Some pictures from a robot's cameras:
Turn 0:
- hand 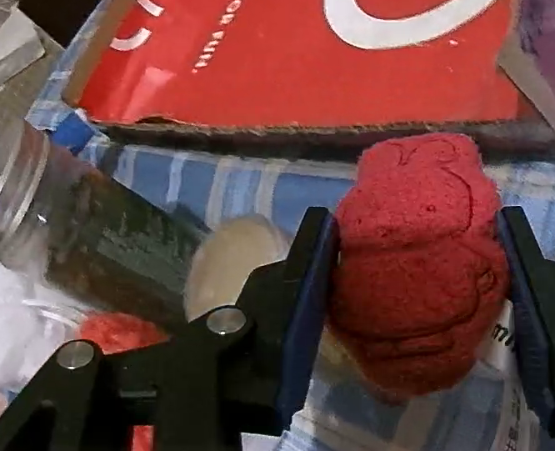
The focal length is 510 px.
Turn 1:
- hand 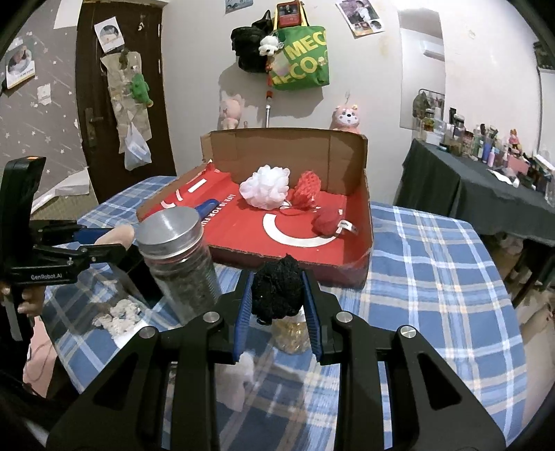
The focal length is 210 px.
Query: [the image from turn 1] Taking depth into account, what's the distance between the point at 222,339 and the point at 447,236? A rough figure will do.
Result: 16 in.
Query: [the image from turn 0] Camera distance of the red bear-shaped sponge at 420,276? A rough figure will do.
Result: 4 in.
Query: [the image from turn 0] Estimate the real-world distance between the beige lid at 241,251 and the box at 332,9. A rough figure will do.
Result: 8 in.
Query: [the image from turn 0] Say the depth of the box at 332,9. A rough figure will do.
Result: 11 in.
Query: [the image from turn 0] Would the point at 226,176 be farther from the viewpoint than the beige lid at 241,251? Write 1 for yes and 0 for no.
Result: 1
